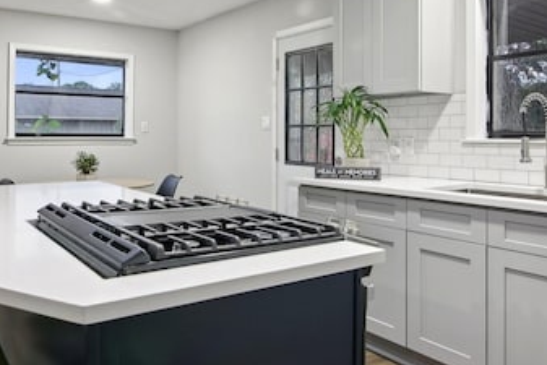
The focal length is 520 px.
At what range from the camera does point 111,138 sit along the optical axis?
558 cm

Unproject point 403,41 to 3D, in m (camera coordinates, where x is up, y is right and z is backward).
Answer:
(0.84, 0.76, -3.06)

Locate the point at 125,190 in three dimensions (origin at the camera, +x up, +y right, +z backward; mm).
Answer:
(-36, -735, -2548)

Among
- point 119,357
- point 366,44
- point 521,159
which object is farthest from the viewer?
point 366,44

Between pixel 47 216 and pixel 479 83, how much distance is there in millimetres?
2466

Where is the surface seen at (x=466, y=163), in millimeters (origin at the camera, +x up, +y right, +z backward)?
(122, 1115, -3091)

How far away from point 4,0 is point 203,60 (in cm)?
200

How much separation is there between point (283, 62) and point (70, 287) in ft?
12.3

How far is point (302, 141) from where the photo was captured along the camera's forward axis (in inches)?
173

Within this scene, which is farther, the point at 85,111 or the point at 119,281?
the point at 85,111

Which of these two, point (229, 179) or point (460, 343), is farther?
point (229, 179)

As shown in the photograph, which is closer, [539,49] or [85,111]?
[539,49]

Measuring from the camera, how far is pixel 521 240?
2.25 meters

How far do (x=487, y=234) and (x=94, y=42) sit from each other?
4.49 m

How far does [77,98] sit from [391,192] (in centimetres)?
395

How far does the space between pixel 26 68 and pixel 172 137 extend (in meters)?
1.74

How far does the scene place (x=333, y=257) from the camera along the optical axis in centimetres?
121

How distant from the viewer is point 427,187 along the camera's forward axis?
2784mm

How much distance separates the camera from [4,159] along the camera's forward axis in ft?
16.2

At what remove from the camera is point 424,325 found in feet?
8.71

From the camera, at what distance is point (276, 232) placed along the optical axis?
4.40 feet

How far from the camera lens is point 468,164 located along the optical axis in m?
3.08

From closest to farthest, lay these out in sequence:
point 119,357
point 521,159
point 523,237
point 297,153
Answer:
1. point 119,357
2. point 523,237
3. point 521,159
4. point 297,153
